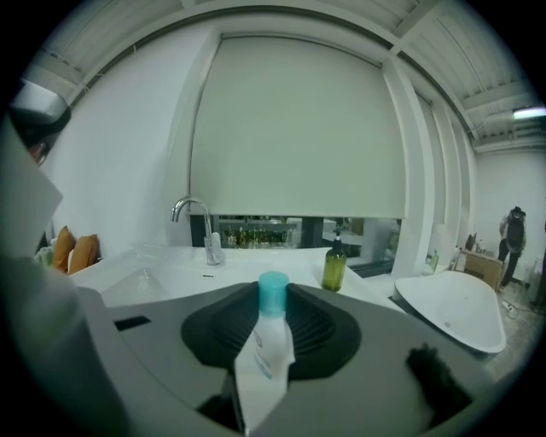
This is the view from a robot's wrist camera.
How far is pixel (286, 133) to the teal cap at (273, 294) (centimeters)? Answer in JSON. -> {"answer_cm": 75}
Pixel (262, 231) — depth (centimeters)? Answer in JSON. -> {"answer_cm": 115}
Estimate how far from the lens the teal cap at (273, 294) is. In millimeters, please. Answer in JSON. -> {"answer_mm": 97}
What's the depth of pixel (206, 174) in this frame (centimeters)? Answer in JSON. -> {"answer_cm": 62}
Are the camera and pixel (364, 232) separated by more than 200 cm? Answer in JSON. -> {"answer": false}
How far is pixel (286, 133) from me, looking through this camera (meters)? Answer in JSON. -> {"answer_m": 0.62}
